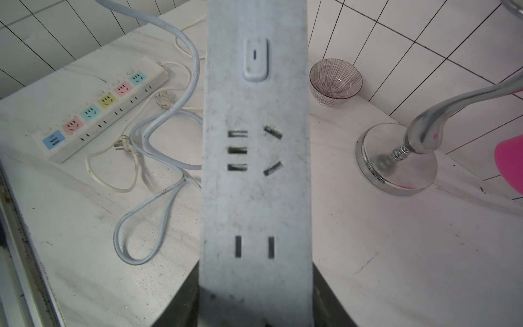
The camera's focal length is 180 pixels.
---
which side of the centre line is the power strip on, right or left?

left

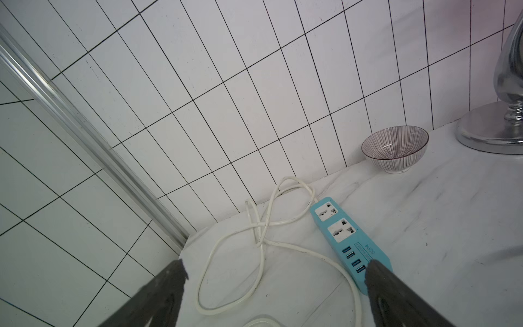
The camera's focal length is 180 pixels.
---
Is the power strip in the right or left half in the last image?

right

